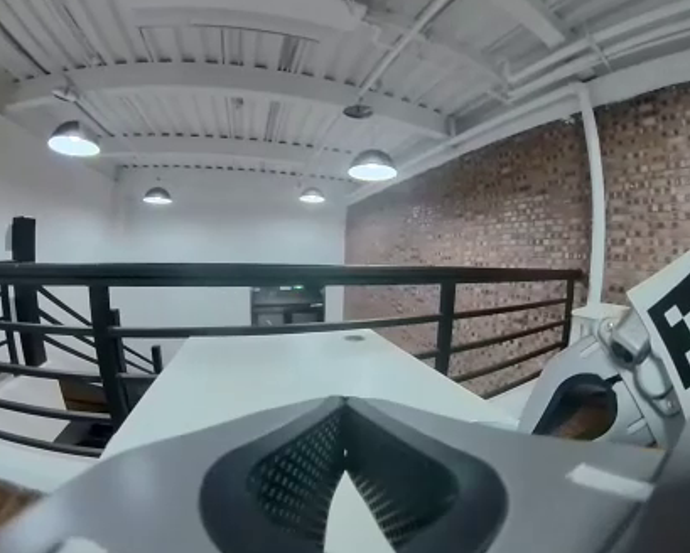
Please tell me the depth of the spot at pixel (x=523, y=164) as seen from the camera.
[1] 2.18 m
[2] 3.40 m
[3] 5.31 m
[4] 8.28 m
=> [1] 2.18 m
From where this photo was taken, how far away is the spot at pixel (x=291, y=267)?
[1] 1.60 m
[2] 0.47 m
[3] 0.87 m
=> [3] 0.87 m
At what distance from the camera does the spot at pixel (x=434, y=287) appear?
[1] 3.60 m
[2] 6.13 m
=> [1] 3.60 m
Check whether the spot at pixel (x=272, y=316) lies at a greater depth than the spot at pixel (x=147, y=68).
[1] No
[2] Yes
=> [2] Yes
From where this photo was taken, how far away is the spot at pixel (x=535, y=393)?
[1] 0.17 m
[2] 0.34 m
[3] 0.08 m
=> [1] 0.17 m
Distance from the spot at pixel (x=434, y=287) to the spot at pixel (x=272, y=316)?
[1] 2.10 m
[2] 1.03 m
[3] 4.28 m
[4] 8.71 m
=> [3] 4.28 m
